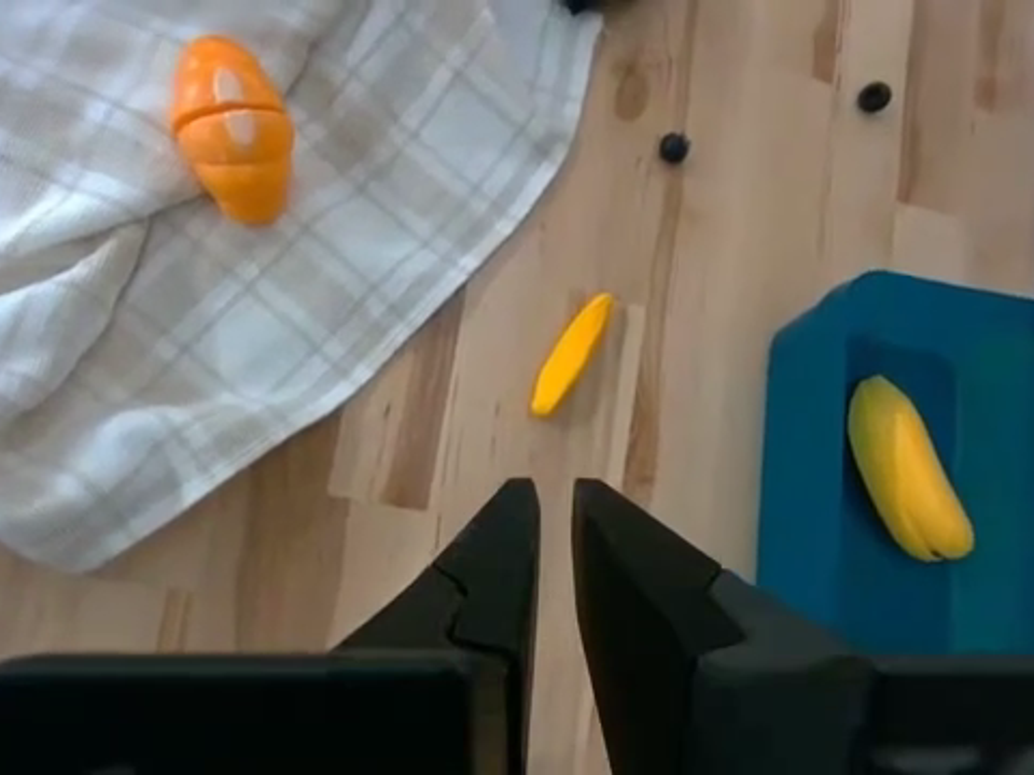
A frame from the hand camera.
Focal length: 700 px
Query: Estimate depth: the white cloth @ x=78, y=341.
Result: 26.5 centimetres
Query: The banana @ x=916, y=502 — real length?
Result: 9.1 centimetres
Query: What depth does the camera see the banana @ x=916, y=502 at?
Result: 32.0 centimetres
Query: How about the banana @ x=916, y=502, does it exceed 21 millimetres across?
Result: Yes
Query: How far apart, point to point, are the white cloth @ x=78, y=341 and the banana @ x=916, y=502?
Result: 36.4 centimetres
